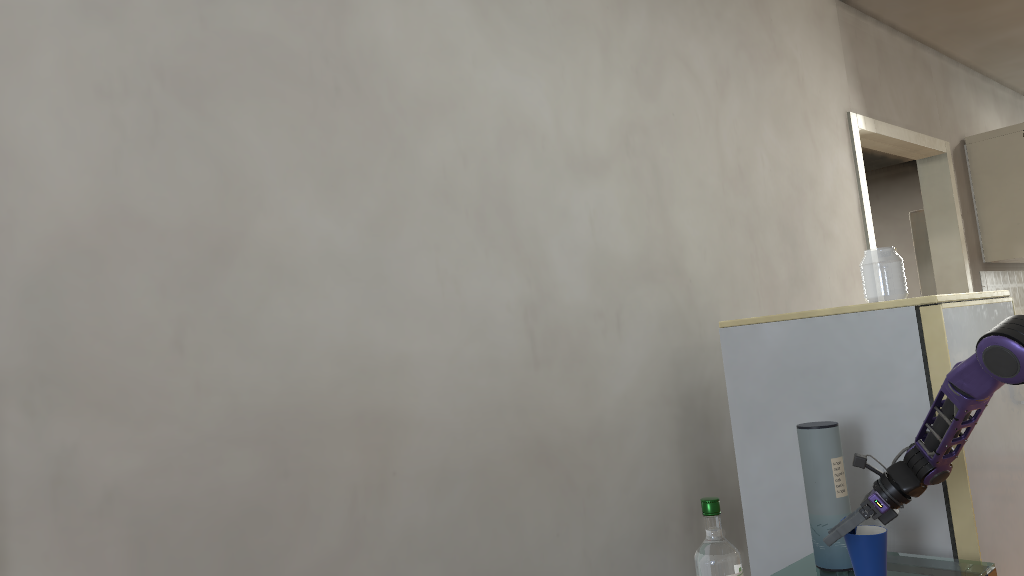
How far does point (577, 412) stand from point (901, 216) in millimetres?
7031

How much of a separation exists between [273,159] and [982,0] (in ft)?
12.76

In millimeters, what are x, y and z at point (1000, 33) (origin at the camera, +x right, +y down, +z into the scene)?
(2800, -1459, 4453)

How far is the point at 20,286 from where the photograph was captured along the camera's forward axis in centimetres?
128.6

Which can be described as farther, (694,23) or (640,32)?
(694,23)

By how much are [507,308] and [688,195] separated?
0.96 metres

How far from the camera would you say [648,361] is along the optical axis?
2376 mm

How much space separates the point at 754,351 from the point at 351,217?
118.0 centimetres

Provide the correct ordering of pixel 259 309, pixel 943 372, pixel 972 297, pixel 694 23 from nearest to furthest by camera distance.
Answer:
pixel 259 309 → pixel 943 372 → pixel 972 297 → pixel 694 23

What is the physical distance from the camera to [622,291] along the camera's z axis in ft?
7.67

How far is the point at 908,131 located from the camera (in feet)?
13.44

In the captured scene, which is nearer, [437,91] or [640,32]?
[437,91]

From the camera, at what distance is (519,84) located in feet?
7.09

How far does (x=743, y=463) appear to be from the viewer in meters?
2.21

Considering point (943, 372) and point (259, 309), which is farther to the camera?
point (943, 372)

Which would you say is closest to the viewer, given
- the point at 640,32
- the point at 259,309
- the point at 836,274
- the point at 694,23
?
the point at 259,309

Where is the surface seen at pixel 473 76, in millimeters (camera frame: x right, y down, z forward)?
(-101, -557, 2046)

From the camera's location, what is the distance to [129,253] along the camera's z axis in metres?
1.41

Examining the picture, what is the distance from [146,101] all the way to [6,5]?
258 millimetres

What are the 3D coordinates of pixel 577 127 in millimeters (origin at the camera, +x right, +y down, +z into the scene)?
(194, -476, 2303)

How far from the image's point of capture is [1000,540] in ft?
6.18

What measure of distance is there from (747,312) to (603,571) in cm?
113.6

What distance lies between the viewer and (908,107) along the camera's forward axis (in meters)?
4.18
